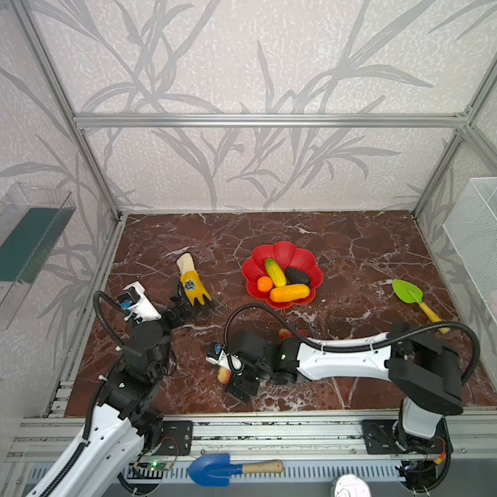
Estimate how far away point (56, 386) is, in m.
0.859
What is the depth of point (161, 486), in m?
0.700
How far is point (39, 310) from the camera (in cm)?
85.3
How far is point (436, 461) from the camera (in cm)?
72.0
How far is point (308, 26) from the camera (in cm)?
79.5
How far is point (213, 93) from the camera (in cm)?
92.2
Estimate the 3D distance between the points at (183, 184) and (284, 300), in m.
0.573
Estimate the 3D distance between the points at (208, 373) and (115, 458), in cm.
30.7
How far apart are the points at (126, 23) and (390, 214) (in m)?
1.064
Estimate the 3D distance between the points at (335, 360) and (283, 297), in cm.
43.0
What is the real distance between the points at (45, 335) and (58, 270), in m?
0.186
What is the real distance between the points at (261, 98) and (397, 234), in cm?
69.2
